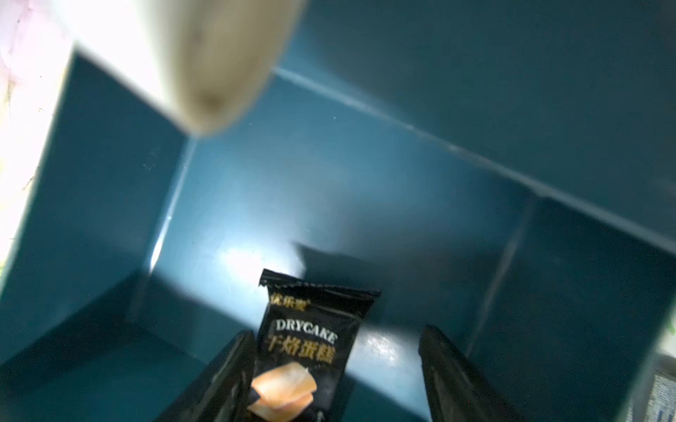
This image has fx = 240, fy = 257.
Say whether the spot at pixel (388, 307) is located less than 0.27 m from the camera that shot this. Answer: yes
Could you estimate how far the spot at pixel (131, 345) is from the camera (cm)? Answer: That's 12.8 cm.
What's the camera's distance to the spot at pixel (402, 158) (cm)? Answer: Estimated at 12.6 cm.
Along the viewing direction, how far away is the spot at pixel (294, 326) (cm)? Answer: It's about 10.4 cm away.
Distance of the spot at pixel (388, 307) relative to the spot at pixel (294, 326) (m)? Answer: About 0.052 m.
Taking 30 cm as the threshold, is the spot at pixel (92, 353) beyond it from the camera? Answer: no
